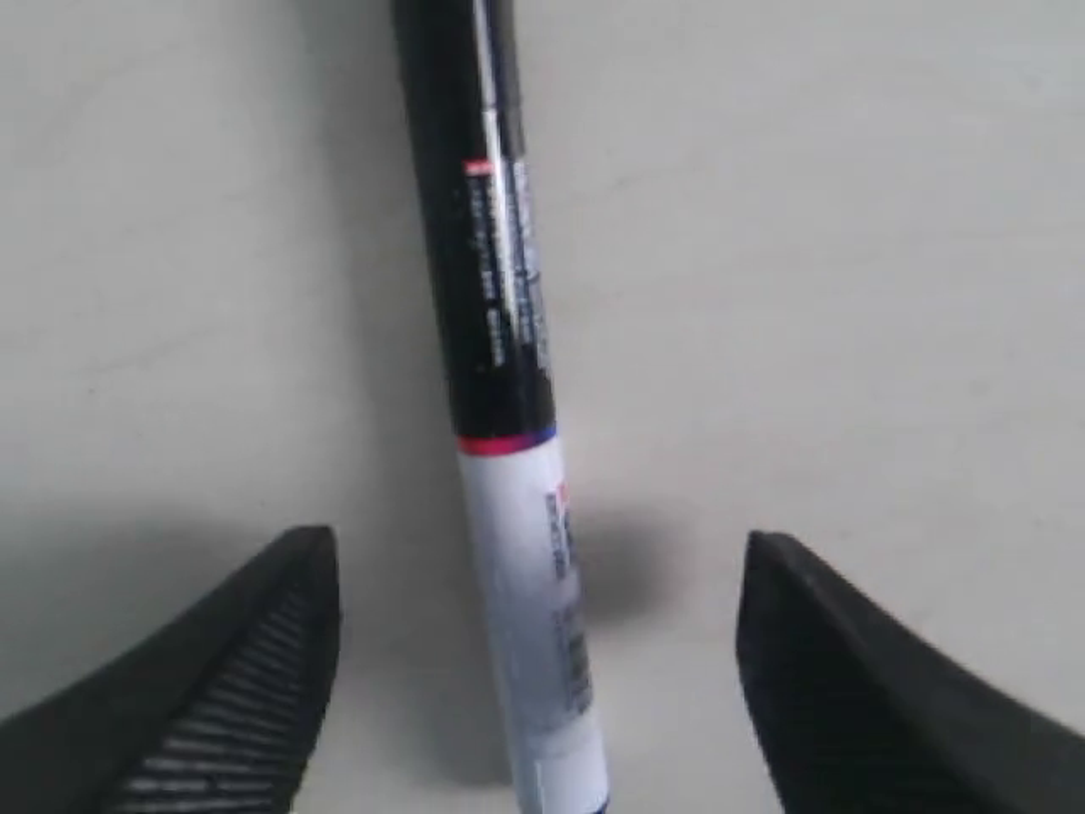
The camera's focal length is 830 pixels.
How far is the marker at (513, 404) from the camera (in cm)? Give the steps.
Real size ≈ 1.4 cm
Opposite edges: (451, 412), (554, 400)
Apparent size = sqrt((554 - 451)^2 + (412 - 400)^2) = 104 px
Depth = focal length * real size / apparent size = 830 * 1.4 / 104 = 11.2 cm
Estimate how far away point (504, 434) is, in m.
0.111
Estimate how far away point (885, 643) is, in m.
0.087
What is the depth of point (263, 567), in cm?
10.0
